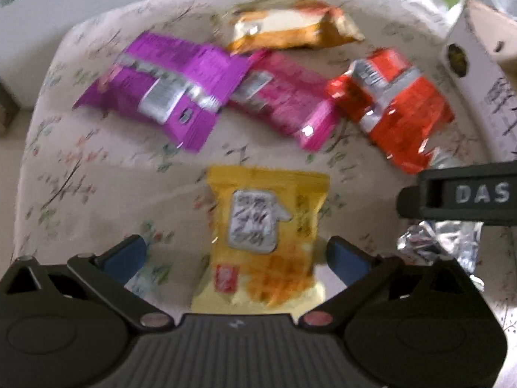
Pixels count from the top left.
Query: Can you confirm whether the yellow packet at pixel x=265, y=224 is narrower than 20 mm?
Options: No | Yes
Result: No
Query: For the yellow packet at pixel x=265, y=224 to reach the pink packet at pixel x=286, y=94, which vertical direction in the image does it need to move?
Options: up | down
Result: up
Query: The yellow packet at pixel x=265, y=224 remains still. In the picture, must the red pack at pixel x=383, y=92 travel down or up to get to it?
Options: up | down
Result: down
Query: Pretend the robot grabs the red pack and brings it to the pink packet at pixel x=286, y=94. Does the gripper carry it left or right in the frame?
Options: right | left
Result: left
Query: For the red pack to end up at the yellow packet at pixel x=265, y=224, does it shift right or left?
Options: left | right
Result: left
